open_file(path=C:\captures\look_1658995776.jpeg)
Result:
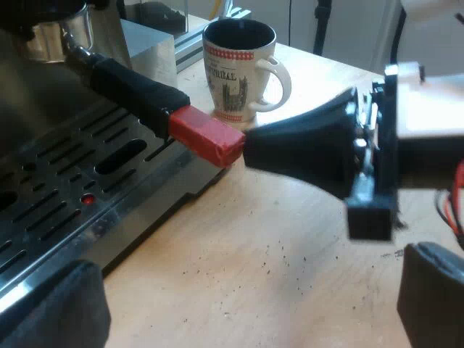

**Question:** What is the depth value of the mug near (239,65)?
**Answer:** 0.47 metres.

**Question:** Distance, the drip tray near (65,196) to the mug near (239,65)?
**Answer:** 0.23 metres.

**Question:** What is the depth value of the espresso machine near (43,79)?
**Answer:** 0.40 metres.

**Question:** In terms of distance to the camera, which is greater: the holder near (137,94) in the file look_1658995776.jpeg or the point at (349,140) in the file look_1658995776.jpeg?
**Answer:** The holder near (137,94) in the file look_1658995776.jpeg.

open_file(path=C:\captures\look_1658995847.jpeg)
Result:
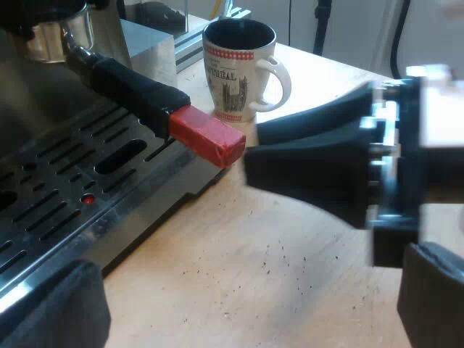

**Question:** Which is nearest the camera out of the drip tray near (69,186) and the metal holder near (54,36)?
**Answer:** The metal holder.

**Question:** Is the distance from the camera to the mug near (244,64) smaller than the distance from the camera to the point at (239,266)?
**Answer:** No.

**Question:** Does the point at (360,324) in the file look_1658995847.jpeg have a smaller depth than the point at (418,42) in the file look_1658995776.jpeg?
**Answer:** Yes.

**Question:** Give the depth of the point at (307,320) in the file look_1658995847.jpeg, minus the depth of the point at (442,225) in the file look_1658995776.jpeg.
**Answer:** -0.08 metres.

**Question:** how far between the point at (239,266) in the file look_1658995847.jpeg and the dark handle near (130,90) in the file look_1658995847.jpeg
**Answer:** 0.17 metres.

